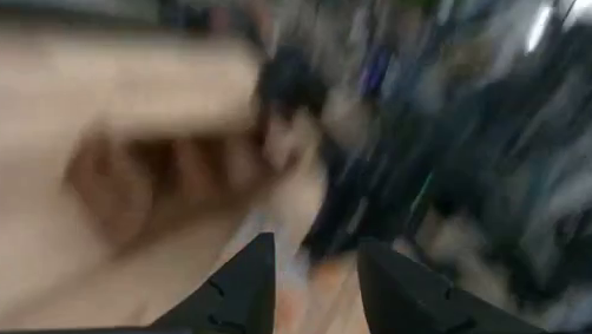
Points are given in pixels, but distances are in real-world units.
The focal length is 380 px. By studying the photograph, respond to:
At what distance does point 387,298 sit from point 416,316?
0.01 m

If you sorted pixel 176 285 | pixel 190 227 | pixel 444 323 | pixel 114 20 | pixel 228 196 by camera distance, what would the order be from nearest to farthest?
pixel 444 323
pixel 176 285
pixel 190 227
pixel 228 196
pixel 114 20

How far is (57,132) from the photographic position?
0.29 m

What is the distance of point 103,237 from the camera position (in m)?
0.27

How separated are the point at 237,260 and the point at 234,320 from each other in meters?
0.03

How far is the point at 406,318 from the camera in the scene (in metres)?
0.07

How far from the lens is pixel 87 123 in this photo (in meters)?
0.32

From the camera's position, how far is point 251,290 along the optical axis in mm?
70

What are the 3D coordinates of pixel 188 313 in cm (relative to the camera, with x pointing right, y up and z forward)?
(-1.8, -2.4, 6.1)

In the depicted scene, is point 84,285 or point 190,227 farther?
point 190,227

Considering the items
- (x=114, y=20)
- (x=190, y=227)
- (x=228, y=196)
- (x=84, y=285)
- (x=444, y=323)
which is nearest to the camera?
(x=444, y=323)

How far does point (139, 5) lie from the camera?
49.3 cm

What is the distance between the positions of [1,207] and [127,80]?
0.20m

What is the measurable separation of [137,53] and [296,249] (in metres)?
0.28

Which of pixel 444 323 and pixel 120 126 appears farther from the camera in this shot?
pixel 120 126

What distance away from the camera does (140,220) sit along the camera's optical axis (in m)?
0.29

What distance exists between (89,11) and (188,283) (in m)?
0.32

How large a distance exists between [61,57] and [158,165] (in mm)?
134

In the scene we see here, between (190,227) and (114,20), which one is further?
(114,20)

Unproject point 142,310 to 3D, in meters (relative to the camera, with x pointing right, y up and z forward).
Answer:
(-0.105, -0.098, 0.253)

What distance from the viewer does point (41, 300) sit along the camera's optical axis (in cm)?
21.6

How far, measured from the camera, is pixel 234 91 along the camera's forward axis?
0.54 metres

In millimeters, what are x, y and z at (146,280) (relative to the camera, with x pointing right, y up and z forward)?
(-108, -82, 270)
